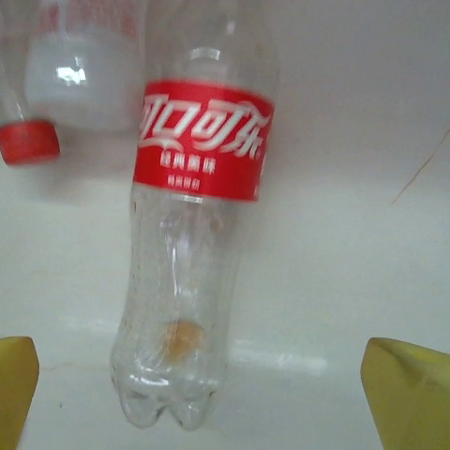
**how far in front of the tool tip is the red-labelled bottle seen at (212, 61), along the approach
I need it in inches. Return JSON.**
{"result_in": 3.7}

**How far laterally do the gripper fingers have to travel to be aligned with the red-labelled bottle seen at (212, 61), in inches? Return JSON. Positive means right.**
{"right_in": 0.2}

